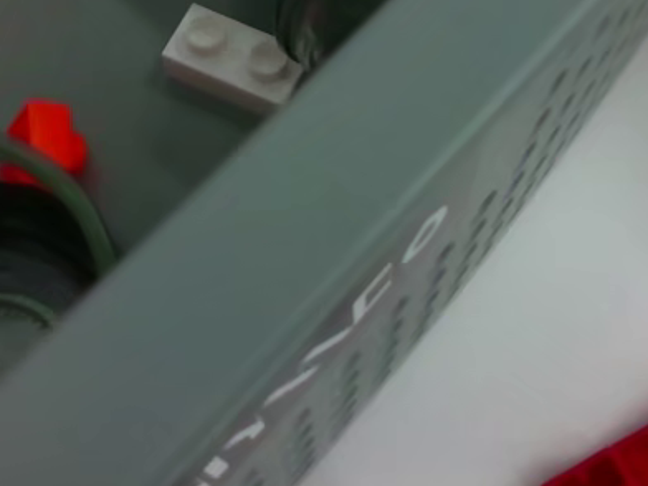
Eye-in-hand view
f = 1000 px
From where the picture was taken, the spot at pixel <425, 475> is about two hundred eight millimetres away.
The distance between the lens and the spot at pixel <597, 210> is two hundred twenty-six millimetres.
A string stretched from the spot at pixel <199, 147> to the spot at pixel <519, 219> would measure seventy-four millimetres.
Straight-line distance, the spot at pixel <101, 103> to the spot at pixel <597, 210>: one hundred sixteen millimetres.
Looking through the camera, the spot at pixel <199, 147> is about two hundred thirty millimetres away.
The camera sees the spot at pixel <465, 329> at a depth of two hundred eighteen millimetres.
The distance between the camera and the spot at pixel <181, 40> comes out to two hundred twenty-seven millimetres.
